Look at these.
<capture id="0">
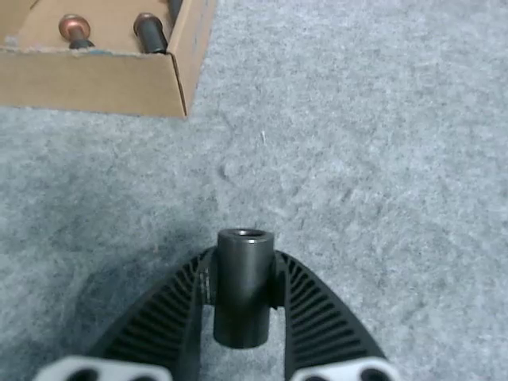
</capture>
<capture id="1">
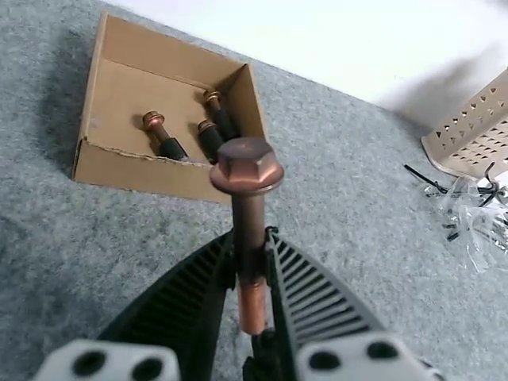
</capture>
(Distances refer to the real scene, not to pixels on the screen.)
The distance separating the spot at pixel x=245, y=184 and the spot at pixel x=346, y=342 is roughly 1.9 inches.
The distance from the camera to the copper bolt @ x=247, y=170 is 3.9 inches.
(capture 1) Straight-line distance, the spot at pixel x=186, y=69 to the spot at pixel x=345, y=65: 10.7 inches.
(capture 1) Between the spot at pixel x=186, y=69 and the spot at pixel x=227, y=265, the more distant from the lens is the spot at pixel x=186, y=69.
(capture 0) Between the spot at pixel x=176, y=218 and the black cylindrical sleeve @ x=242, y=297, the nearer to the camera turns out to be the black cylindrical sleeve @ x=242, y=297.
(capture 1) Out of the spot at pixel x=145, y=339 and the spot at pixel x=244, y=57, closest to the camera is the spot at pixel x=145, y=339.
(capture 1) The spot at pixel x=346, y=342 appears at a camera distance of 2.9 inches.
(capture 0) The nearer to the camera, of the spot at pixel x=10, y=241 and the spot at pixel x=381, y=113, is the spot at pixel x=10, y=241.
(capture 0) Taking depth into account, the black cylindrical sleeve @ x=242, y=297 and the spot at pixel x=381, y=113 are 6.8 inches apart.
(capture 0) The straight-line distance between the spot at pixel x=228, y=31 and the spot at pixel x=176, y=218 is 6.5 inches.
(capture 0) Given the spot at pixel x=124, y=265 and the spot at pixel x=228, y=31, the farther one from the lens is the spot at pixel x=228, y=31.
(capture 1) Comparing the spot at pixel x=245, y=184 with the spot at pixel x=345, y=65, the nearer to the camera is the spot at pixel x=245, y=184.
